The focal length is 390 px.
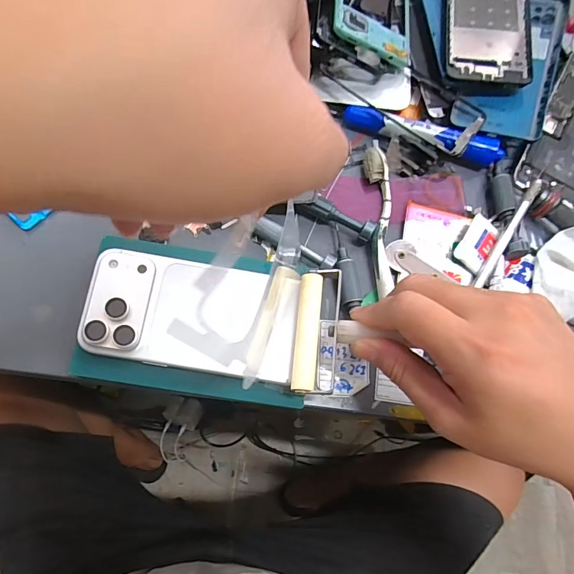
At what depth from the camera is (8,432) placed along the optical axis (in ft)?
1.36

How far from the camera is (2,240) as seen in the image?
0.970 feet

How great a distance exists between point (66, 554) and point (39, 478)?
0.09 metres

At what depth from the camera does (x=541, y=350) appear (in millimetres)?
194

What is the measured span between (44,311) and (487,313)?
29.0 cm

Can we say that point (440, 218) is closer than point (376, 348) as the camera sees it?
No

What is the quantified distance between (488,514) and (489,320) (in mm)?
436

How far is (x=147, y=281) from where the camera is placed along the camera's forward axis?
0.27 m

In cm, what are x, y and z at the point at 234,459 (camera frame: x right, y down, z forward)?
(-13.1, 43.4, 90.8)

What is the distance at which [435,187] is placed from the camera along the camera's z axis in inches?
14.35

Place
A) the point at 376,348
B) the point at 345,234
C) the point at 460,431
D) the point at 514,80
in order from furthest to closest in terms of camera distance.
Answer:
the point at 514,80, the point at 345,234, the point at 376,348, the point at 460,431

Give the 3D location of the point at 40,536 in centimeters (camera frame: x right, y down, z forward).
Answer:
(-28.5, 28.9, 39.2)

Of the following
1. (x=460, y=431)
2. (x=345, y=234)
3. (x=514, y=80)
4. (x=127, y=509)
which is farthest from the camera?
(x=127, y=509)

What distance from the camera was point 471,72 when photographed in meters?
0.38

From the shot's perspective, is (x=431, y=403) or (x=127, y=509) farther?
(x=127, y=509)

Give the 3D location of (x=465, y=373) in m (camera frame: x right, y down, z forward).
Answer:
(0.088, 0.045, 0.198)

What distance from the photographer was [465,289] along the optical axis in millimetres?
223

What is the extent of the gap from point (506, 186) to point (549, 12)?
186mm

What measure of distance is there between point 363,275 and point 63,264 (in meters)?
0.24

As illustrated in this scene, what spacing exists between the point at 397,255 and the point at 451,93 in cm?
16.5

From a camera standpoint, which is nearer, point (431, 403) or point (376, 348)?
point (431, 403)

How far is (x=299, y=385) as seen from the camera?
0.832 ft

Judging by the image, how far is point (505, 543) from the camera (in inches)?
36.18
